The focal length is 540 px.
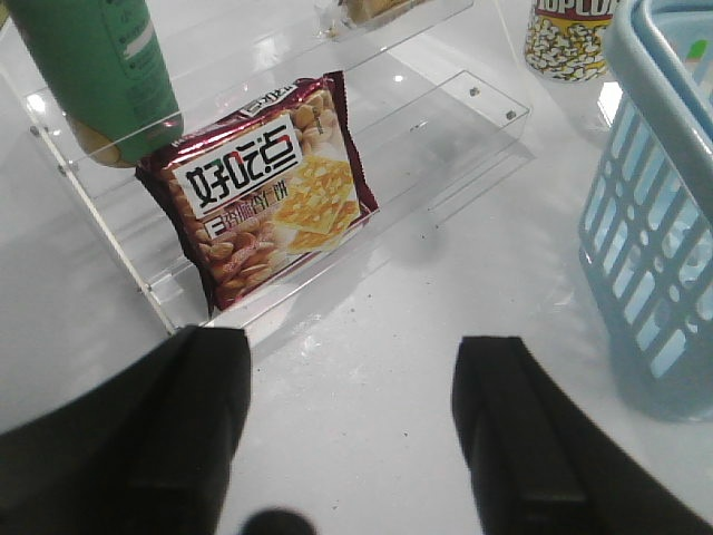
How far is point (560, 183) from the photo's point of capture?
467 mm

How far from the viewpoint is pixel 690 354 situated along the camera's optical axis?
0.292 metres

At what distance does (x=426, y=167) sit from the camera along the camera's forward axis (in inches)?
18.89

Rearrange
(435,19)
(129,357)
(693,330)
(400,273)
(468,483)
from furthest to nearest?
(435,19)
(400,273)
(129,357)
(468,483)
(693,330)

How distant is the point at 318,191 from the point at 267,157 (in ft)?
0.161

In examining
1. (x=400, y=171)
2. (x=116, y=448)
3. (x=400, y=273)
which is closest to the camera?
(x=116, y=448)

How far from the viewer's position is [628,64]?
0.899 ft

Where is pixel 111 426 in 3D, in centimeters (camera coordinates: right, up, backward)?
(-3.4, -2.6, -7.7)

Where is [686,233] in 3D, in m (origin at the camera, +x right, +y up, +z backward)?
(0.164, 0.005, -0.274)

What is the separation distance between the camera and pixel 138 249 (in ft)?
1.400

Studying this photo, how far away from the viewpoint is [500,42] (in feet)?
1.943

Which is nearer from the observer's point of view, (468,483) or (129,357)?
(468,483)

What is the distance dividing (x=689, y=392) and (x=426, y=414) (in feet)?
0.488

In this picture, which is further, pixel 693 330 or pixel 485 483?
pixel 693 330

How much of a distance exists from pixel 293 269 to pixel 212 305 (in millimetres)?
61

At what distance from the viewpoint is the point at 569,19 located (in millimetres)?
496

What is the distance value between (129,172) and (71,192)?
0.160ft

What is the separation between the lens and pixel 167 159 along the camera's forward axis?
31.1cm

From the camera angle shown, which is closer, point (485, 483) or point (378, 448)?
point (485, 483)

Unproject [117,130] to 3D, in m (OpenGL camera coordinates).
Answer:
(-0.138, 0.064, -0.316)

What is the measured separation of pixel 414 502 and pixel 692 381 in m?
0.167

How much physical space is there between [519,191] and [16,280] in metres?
0.401

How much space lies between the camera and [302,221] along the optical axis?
377 millimetres
